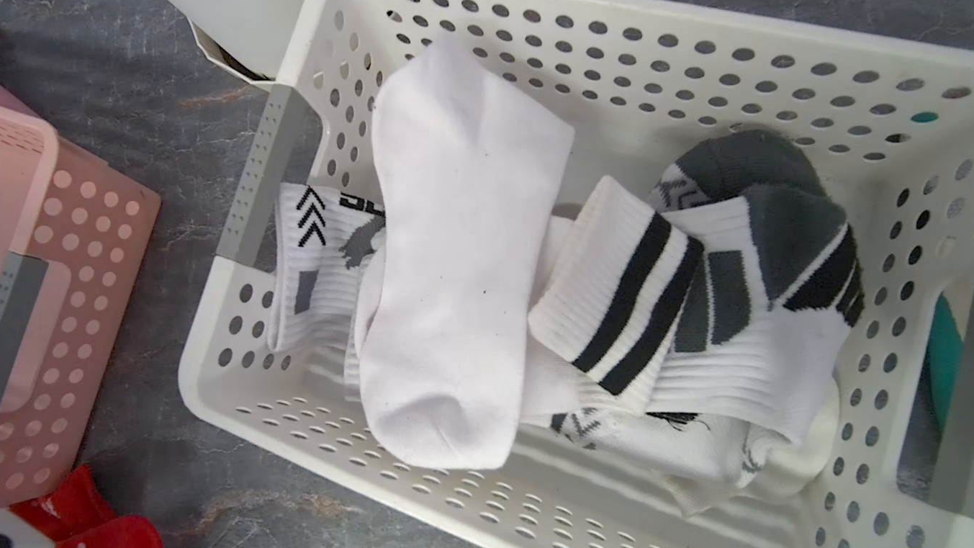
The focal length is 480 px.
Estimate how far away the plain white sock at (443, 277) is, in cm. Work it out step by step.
Physical size ≈ 16.1 cm
Opposite edges: (408, 462), (484, 70)
Apparent size = √((484 − 408)² + (462 − 70)²) = 399 px
Depth = focal length × physical size ÷ apparent size = 480 × 16.1 ÷ 399 = 19.4 cm
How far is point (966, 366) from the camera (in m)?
0.162
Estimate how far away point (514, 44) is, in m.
0.235
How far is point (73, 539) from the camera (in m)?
0.276
